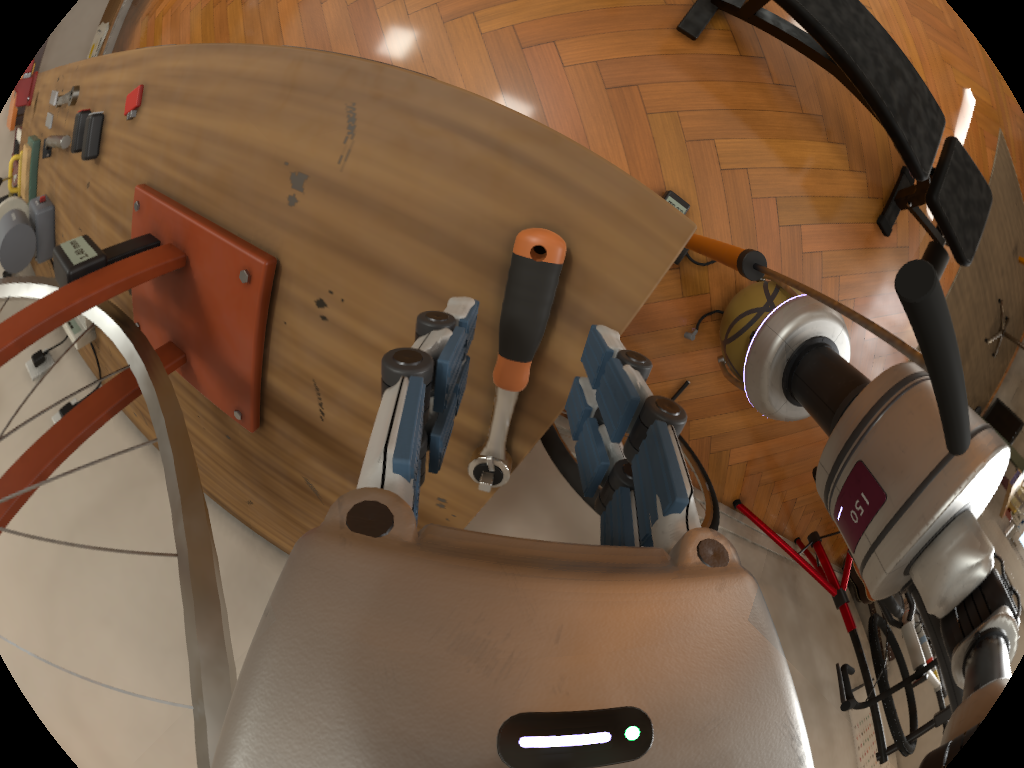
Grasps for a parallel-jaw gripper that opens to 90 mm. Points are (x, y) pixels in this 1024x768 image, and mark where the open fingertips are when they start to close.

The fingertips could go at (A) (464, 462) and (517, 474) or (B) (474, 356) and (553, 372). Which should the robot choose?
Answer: B

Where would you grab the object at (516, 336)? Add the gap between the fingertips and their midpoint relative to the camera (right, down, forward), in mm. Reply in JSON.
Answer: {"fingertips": [[479, 366], [543, 381]], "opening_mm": 44, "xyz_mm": [0, -7, 236]}

